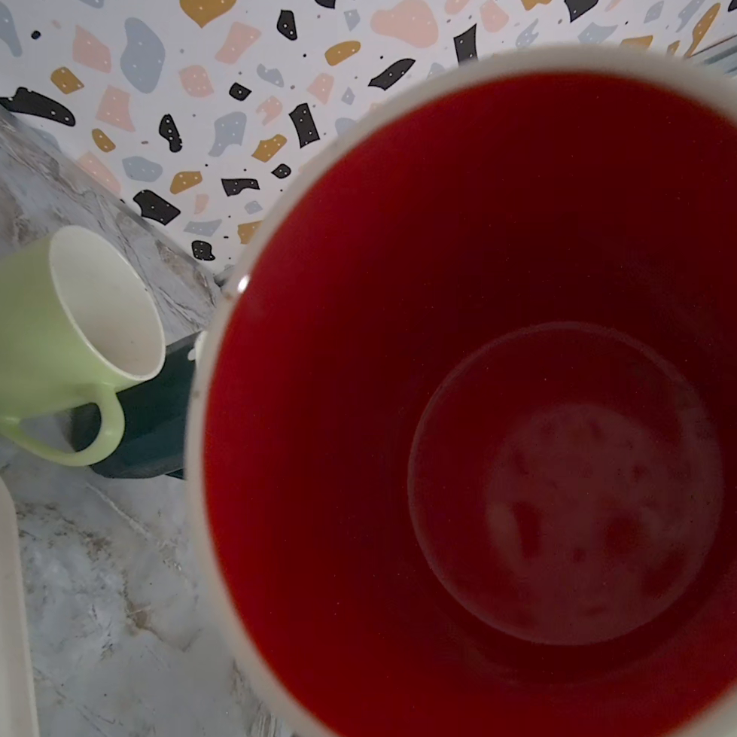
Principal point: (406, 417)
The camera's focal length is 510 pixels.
from the fingertips to the handle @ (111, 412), what's the x, y, z offset in centimeters? axes are x right, y down, z forward.

[-15.4, -6.5, 17.4]

From the gripper's fingertips, what is the position of the green mug, in centimeters? Axes: x right, y down, z forward.

[-17.4, -9.9, 15.3]

